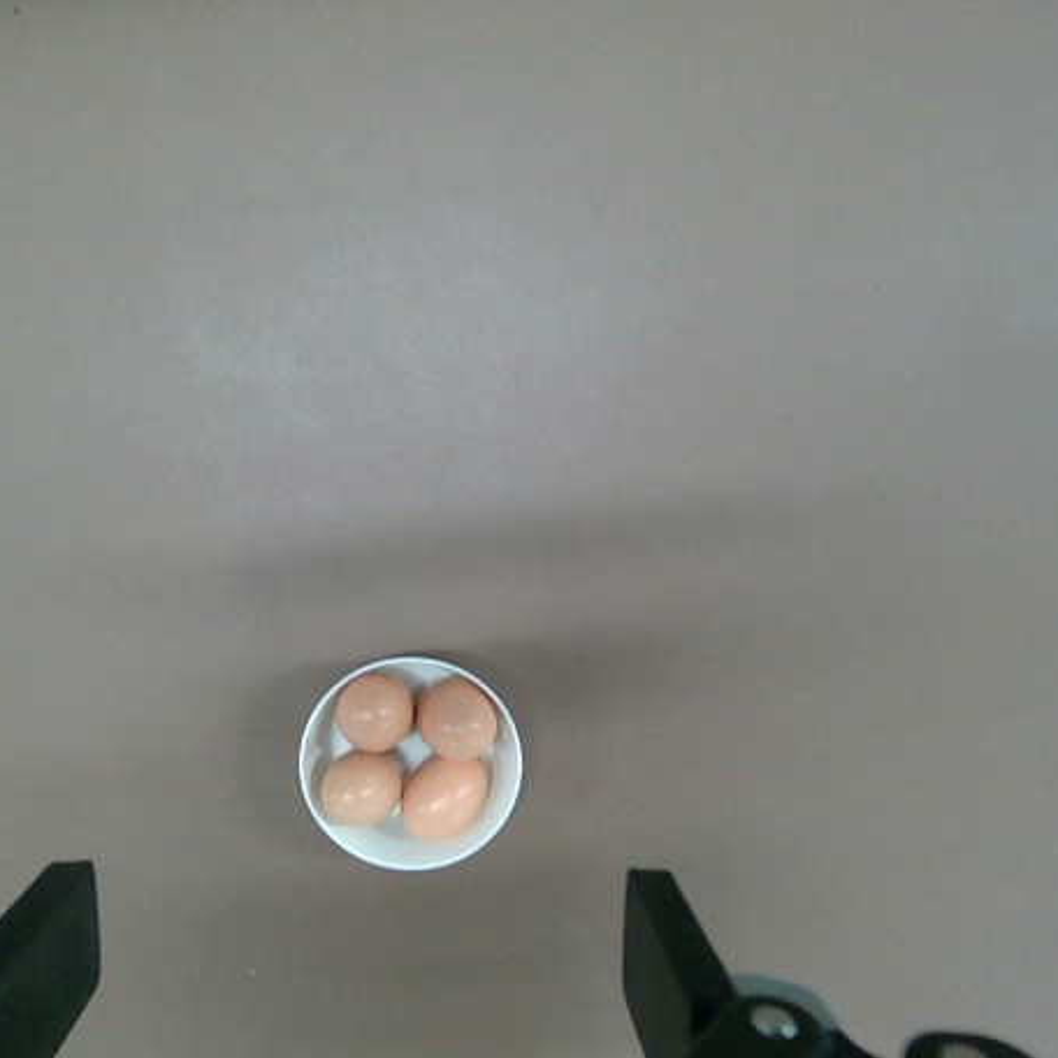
Input: Let's figure out how wide the bowl at (383,845) is.
Output: Approx. 122mm
Input: Wider than 20mm? I mean the egg at (446,794).
Output: Yep
